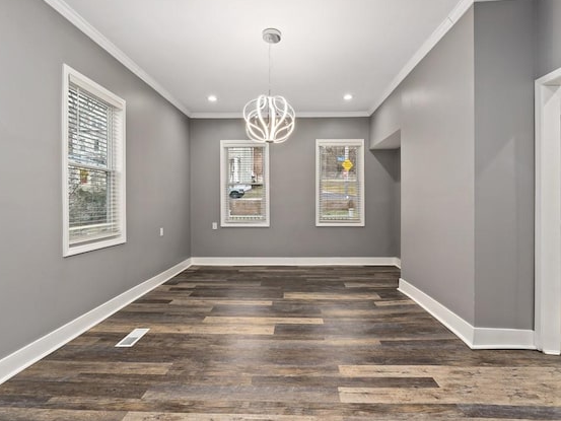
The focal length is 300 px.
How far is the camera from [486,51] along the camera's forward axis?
235 cm

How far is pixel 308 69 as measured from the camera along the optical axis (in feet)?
12.1

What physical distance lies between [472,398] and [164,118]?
4744 mm

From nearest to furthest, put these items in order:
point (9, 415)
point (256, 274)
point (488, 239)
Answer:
point (9, 415) < point (488, 239) < point (256, 274)

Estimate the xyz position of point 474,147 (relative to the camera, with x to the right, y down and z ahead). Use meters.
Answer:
(1.55, -0.50, 2.37)

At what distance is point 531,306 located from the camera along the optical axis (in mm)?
2358

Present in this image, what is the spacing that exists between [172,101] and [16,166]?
3044 mm

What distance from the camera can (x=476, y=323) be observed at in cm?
241

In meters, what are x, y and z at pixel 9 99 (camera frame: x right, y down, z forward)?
(-1.85, -0.75, 2.07)

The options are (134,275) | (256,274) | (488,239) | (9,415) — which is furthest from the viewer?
(256,274)

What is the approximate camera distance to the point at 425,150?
3.20m

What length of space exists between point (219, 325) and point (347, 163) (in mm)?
3858

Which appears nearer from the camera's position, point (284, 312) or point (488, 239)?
point (488, 239)

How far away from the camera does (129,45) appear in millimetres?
3145

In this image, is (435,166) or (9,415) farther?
(435,166)

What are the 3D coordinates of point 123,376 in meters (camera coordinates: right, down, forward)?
(-1.07, 1.13, 2.06)

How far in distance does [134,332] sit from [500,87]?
3.75 meters

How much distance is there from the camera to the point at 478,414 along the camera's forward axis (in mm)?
1661

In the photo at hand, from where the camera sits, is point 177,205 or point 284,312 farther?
point 177,205

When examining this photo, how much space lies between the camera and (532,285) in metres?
2.35

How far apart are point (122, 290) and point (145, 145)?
185 centimetres

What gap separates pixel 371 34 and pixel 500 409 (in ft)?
10.3

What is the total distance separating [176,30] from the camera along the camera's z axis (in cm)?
287
